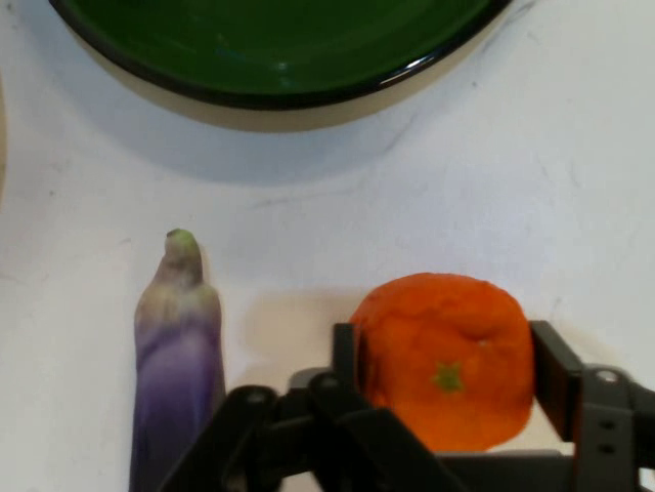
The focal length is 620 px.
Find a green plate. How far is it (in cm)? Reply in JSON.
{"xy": [276, 51], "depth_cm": 25.1}
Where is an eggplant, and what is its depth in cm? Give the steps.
Location: (176, 354)
Opposite edges: (136, 359), (222, 362)
Apparent size = sqrt((222 - 136)**2 + (362 - 359)**2) = 86 px
Real size ~ 3.0 cm
Depth = focal length * real size / apparent size = 620 * 3.0 / 86 = 21.6 cm
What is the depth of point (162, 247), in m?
0.257
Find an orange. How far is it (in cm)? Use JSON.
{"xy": [446, 361], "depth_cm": 16.1}
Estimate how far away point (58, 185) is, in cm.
26.3
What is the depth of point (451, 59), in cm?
24.3
